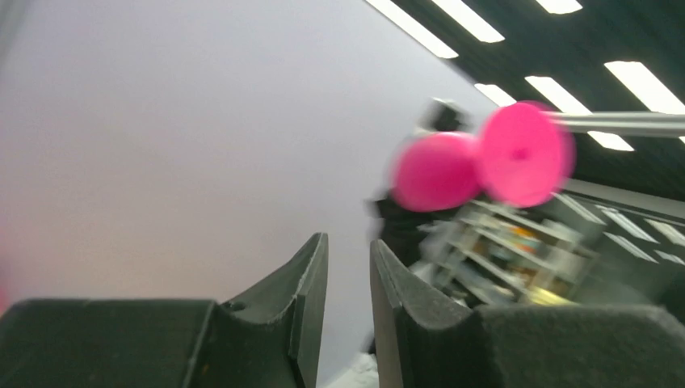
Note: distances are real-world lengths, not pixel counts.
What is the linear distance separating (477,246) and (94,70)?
453.6 cm

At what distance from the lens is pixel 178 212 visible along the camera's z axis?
0.77m

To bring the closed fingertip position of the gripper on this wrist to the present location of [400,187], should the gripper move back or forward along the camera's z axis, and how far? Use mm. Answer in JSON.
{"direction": "forward", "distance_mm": 258}

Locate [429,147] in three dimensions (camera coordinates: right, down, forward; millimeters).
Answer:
(88, -55, 383)

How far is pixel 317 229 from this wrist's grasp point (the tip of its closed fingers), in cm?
71.3

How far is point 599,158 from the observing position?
147.44 inches

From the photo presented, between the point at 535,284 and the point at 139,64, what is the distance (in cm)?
426.6

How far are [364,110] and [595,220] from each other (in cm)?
439.3

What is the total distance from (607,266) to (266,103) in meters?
4.36

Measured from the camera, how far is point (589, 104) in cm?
300.1

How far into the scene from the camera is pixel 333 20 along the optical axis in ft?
2.45

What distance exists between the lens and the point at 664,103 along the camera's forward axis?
8.102 feet

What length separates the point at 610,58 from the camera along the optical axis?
7.862ft

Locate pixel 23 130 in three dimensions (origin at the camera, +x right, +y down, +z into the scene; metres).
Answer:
(-0.630, -0.130, 0.668)

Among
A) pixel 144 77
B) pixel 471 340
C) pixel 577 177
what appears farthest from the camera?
pixel 577 177

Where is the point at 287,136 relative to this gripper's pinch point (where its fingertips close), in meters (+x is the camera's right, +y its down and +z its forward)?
(-0.138, -0.156, 0.636)

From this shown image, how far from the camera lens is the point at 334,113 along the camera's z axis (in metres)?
0.80

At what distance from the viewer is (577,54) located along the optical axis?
2.55 metres

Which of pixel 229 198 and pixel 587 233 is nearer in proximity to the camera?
pixel 229 198

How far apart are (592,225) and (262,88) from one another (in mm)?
4579

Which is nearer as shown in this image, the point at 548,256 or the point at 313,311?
the point at 313,311

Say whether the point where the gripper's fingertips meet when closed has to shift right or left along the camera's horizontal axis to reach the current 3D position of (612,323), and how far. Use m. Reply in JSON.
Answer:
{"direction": "right", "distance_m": 0.026}

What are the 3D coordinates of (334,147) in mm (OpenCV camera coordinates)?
(-32, -117, 816)

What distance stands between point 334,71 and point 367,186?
276 millimetres

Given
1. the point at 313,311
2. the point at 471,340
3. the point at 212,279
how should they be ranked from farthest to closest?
the point at 212,279 → the point at 313,311 → the point at 471,340

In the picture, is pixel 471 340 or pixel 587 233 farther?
pixel 587 233

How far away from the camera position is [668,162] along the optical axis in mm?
3113
